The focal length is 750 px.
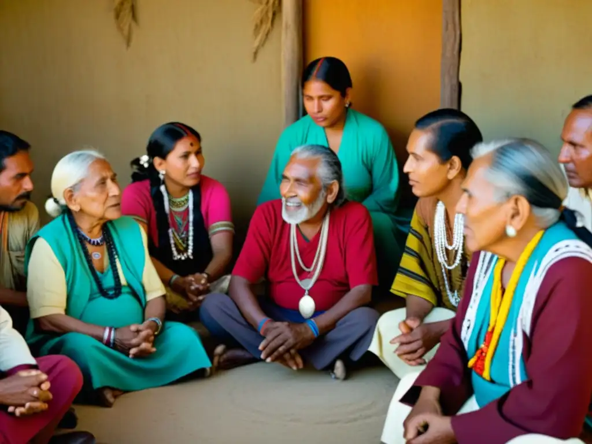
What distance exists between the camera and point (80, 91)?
651 centimetres

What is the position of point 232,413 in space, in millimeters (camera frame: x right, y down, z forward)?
(-314, 951, 3730)

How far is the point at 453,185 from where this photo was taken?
3.76 meters

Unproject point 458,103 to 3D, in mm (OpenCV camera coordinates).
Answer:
(1183, -863, 5488)

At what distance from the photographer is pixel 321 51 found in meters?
6.06

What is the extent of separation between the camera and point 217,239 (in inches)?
196

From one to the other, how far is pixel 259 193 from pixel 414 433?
3.86 meters

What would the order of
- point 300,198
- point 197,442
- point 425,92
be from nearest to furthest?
1. point 197,442
2. point 300,198
3. point 425,92

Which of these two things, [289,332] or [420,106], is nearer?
[289,332]

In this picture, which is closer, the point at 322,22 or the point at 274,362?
the point at 274,362

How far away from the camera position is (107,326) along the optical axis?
13.1 feet

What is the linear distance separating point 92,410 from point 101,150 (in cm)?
323

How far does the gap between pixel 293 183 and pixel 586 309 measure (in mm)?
2120

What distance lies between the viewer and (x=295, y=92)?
603cm

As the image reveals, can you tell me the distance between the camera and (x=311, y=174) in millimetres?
4172

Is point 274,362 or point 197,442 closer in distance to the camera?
point 197,442

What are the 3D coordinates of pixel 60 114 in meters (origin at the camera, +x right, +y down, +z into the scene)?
(-2.05, -0.94, 6.57)

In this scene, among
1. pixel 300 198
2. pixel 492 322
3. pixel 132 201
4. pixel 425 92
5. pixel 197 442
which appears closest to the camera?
pixel 492 322

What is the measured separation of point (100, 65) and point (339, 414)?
4019 mm

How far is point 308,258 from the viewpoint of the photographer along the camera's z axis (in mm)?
4312

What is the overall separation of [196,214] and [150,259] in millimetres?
895

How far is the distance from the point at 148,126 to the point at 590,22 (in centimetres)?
359

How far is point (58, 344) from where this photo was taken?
3.79 meters
